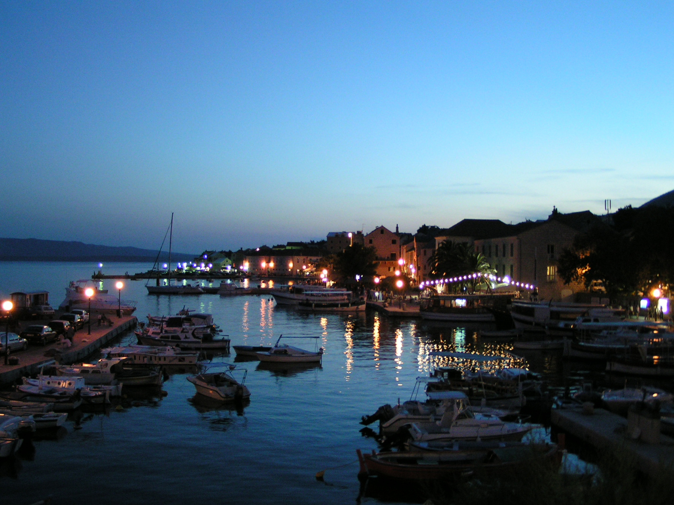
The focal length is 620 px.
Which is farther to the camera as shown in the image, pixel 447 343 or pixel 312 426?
pixel 447 343

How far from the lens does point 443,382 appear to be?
2836 cm

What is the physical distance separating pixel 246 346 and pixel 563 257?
3698 cm

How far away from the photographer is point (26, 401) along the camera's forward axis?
1031 inches

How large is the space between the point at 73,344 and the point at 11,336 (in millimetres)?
4397

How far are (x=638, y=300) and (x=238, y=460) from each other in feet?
159

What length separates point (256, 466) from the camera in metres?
20.6

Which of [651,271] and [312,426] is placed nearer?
[312,426]

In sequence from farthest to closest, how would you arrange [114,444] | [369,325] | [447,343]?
1. [369,325]
2. [447,343]
3. [114,444]

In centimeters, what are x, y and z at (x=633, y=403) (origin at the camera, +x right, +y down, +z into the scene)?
(1075, 547, 2250)

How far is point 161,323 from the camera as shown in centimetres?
5191

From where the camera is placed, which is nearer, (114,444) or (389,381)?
(114,444)

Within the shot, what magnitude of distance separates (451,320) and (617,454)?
2143 inches

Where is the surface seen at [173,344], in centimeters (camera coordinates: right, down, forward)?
(-1202, 678, 4578)

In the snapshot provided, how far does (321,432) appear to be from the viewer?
79.7 ft

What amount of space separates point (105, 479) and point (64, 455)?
9.66 feet

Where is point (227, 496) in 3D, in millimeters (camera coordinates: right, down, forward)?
(-3196, 7152, 18172)

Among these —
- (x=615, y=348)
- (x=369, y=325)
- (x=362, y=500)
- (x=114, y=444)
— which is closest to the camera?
(x=362, y=500)

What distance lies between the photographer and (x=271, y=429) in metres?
24.9

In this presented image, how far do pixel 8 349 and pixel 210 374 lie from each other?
530 inches

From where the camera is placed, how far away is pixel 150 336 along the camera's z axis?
4678cm

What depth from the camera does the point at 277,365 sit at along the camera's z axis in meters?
39.3

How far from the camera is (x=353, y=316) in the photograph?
76.1 meters
